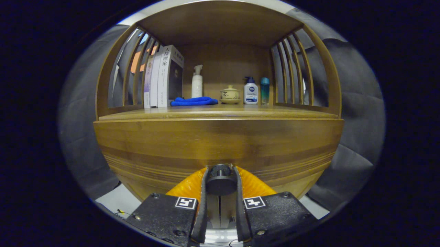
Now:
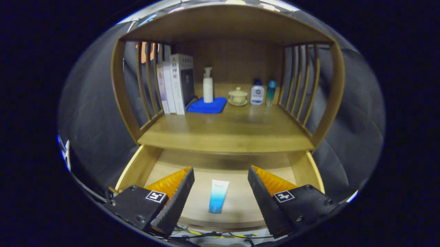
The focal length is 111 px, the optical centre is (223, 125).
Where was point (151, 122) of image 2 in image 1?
[125, 109]
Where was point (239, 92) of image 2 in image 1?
[231, 88]
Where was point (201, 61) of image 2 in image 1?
[191, 64]
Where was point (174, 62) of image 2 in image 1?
[167, 51]
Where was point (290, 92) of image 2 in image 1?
[285, 84]
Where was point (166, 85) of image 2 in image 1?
[152, 75]
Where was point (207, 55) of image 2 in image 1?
[198, 56]
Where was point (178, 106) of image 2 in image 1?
[161, 96]
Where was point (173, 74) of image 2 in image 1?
[163, 61]
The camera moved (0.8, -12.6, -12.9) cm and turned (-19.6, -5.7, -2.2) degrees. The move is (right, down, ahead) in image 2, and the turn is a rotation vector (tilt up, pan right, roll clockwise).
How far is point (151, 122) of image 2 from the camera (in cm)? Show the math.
In image 1: (125, 109)
Lens distortion: too large to triangulate
Depth by eye ≈ 34.0 cm
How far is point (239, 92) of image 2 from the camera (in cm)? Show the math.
In image 1: (231, 88)
Lens distortion: too large to triangulate
Depth by eye ≈ 45.9 cm
